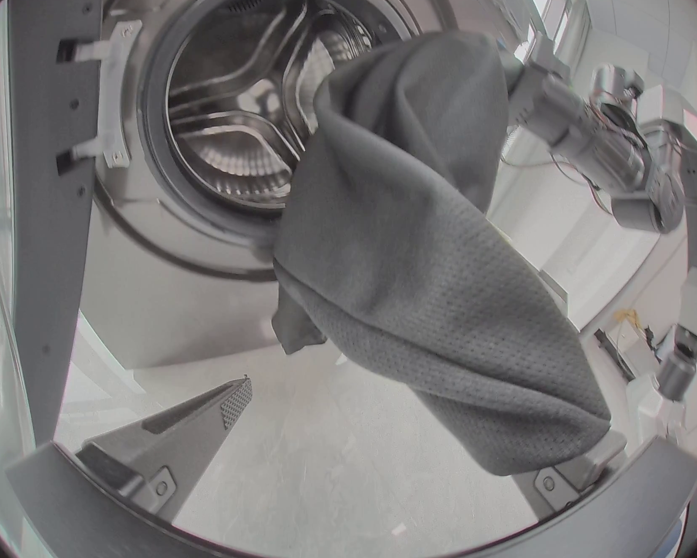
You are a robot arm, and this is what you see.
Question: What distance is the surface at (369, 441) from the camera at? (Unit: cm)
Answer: 41

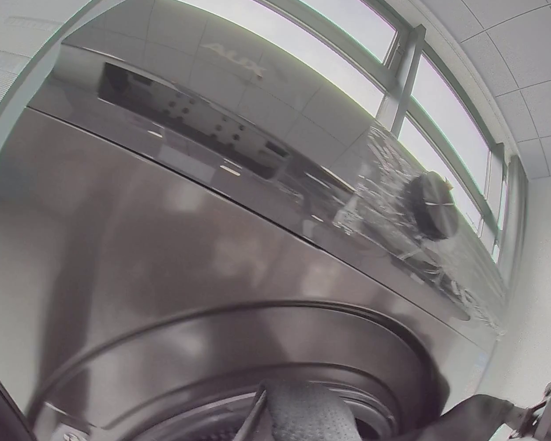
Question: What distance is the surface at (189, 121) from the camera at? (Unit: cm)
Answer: 12

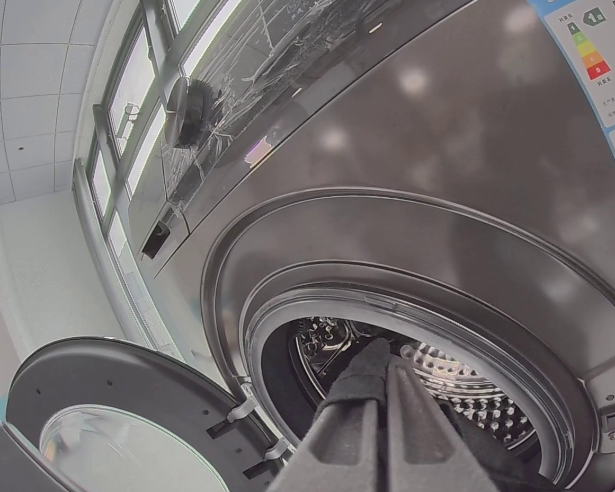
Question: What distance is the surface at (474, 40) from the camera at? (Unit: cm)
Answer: 8

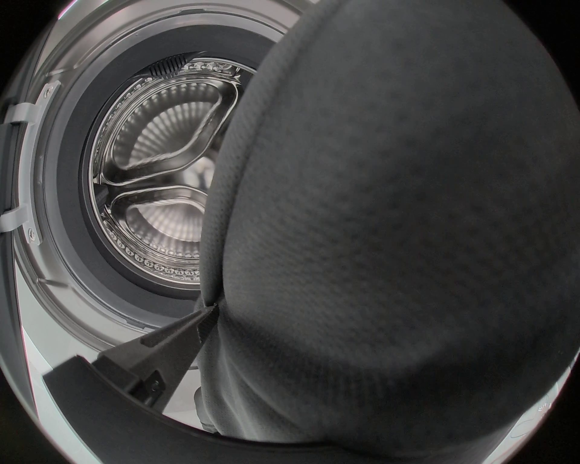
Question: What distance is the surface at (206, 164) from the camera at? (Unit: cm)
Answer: 33

